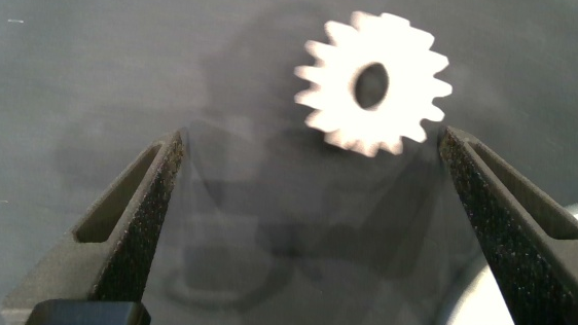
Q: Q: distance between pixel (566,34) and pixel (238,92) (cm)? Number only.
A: 11.8
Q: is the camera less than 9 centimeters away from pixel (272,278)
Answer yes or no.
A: No.
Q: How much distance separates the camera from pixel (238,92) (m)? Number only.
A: 0.128
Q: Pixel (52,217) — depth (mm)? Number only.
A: 144
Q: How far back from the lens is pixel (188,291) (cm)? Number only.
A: 14.8
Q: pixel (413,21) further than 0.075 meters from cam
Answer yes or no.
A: Yes.
